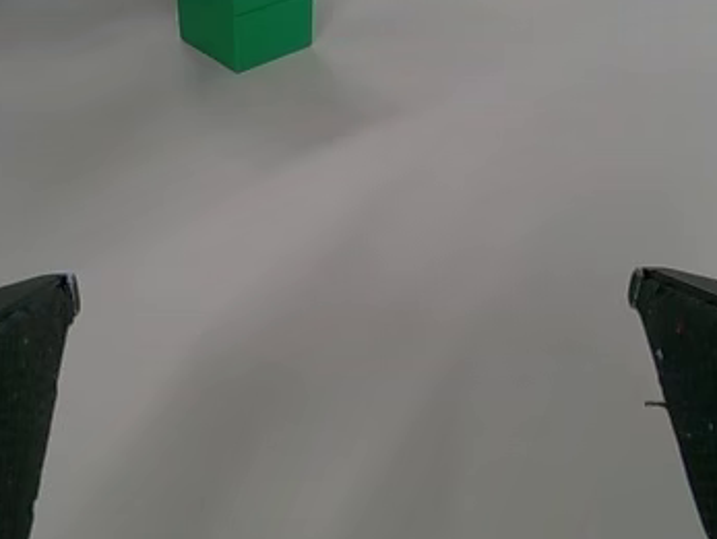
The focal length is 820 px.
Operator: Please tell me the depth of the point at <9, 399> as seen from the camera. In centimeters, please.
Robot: approximately 7.9 cm
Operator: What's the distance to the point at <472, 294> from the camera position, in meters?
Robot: approximately 0.185 m
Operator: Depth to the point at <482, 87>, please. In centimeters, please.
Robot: approximately 25.6 cm
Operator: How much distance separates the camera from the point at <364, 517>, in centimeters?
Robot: approximately 14.3 cm
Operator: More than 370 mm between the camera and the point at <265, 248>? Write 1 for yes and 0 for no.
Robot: 0
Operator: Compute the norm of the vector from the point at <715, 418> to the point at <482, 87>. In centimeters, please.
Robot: approximately 18.5 cm
